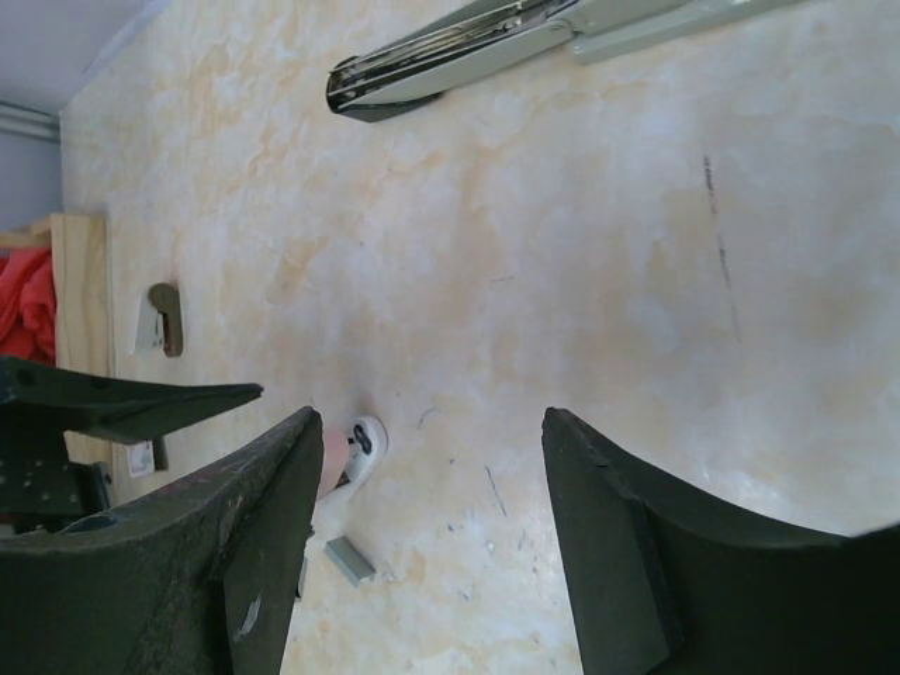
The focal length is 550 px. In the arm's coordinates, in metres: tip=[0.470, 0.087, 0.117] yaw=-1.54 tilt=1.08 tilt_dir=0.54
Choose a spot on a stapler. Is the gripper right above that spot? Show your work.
Stapler: at (485, 35)
Spot straight below the gripper: (605, 395)
Gap right in the image ≈ -0.038 m
Gap up in the image ≈ 0.149 m
Image right, in the arm's axes = (cos(yaw), sin(yaw)) = (cos(-1.54), sin(-1.54)) = (0.031, -1.000)
Image up, in the arm's axes = (-sin(yaw), cos(yaw)) = (1.000, 0.031)
Move = gap right × image right + gap up × image up = -0.038 × (0.031, -1.000) + 0.149 × (1.000, 0.031) = (0.148, 0.043) m
New position = tip + move = (0.470, 0.087) + (0.148, 0.043) = (0.618, 0.130) m
Length of the move = √(0.148² + 0.043²) = 0.154 m
Lined up (within 0.02 m)? 0.154 ≥ 0.02, so no
